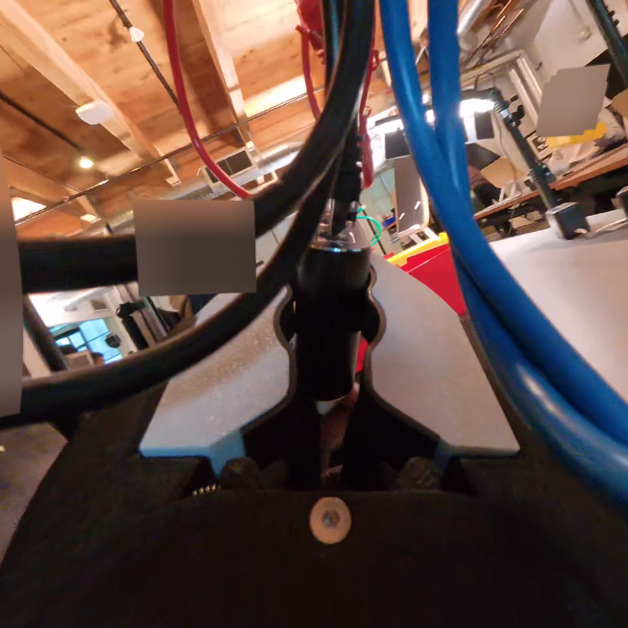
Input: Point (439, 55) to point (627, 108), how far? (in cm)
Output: 229.7 cm.
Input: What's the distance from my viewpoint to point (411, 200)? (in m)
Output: 1.284 m.
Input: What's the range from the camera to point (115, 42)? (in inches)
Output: 113.2 in.
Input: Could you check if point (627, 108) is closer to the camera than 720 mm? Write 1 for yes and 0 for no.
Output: 0
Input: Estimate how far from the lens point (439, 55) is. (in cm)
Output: 6.5 cm.
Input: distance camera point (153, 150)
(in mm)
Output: 4299 mm.
